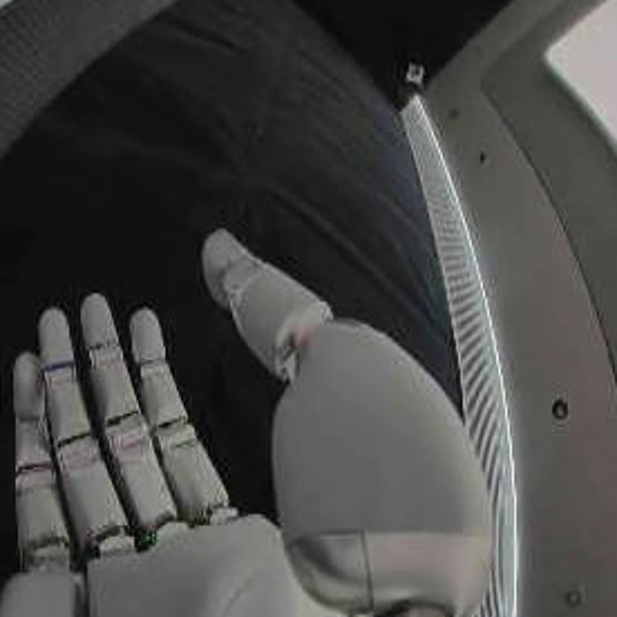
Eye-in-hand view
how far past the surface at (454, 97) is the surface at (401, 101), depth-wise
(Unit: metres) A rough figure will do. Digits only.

0.6

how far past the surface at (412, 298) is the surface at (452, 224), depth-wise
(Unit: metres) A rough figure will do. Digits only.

0.5

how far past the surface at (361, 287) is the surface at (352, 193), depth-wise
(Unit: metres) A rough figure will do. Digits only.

0.2

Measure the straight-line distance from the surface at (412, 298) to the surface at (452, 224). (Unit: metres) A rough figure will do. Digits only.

0.8

